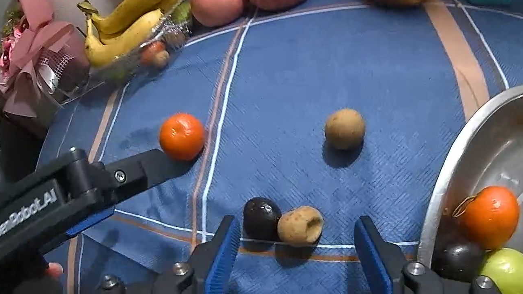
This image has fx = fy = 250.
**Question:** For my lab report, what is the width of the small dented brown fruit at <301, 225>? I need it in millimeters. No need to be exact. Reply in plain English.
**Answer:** A gripper closing on the small dented brown fruit at <301, 225> needs an opening of about 27 millimeters.

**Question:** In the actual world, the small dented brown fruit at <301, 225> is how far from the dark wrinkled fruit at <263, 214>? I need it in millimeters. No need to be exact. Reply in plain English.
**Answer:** A string stretched from the small dented brown fruit at <301, 225> to the dark wrinkled fruit at <263, 214> would measure 26 millimeters.

